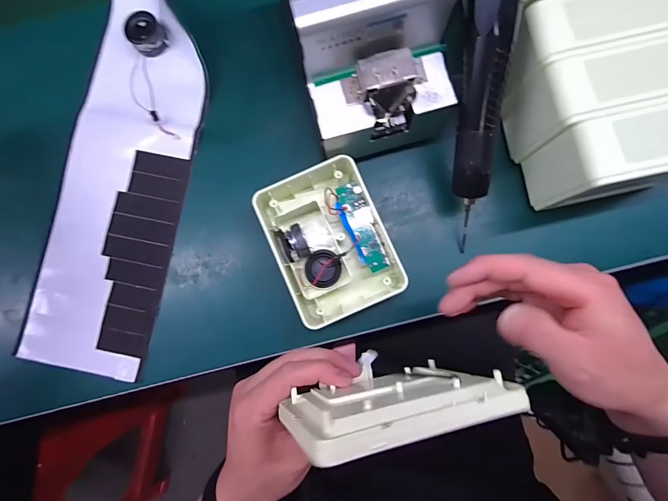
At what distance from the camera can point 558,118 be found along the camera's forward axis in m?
0.294

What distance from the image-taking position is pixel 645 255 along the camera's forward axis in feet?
1.202

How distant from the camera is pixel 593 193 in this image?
380 mm

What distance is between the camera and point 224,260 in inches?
15.15

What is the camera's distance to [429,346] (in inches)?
17.55

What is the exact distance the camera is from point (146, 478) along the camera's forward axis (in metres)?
0.943

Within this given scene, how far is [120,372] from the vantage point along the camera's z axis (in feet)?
1.239

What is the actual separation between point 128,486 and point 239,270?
0.844 meters

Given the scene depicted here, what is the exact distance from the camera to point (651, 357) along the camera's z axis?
21.3 centimetres

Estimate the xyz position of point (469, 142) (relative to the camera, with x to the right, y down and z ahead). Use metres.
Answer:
(0.121, -0.097, 0.319)

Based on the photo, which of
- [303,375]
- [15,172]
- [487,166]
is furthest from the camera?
[15,172]

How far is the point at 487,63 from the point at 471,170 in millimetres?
87

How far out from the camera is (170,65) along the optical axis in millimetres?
398

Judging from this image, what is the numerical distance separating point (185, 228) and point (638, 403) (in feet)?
1.299

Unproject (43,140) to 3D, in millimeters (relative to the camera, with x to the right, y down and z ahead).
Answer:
(-373, -142, 454)

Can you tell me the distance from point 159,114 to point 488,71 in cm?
33.1

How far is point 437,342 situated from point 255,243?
0.248 m

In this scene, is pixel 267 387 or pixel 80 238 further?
pixel 80 238

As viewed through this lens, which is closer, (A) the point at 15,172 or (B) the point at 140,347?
(B) the point at 140,347

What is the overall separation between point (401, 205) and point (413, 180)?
0.108 ft

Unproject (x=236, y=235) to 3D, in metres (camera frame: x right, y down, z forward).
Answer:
(-0.106, -0.017, 0.389)

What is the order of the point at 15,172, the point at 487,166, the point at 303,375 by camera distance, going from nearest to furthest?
the point at 303,375
the point at 487,166
the point at 15,172

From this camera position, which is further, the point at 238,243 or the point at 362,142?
the point at 238,243
